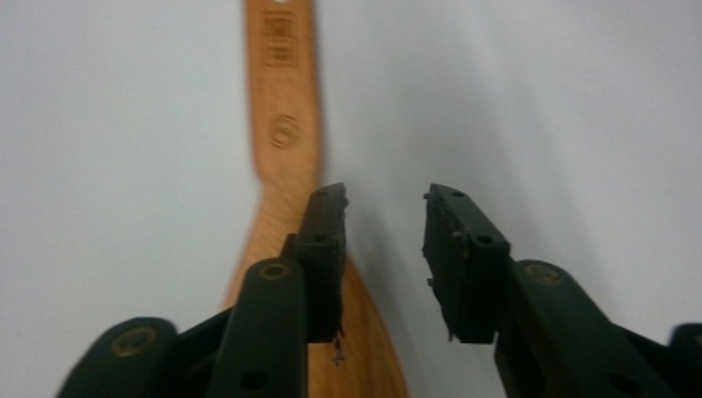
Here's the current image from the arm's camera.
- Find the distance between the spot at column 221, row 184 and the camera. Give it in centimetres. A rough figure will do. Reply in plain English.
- Roughly 13 centimetres from the viewpoint.
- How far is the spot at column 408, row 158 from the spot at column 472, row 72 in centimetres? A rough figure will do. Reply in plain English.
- I get 5 centimetres.
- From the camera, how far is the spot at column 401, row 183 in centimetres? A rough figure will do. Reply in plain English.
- Around 14 centimetres.
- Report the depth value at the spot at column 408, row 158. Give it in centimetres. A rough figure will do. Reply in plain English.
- Roughly 14 centimetres from the viewpoint.
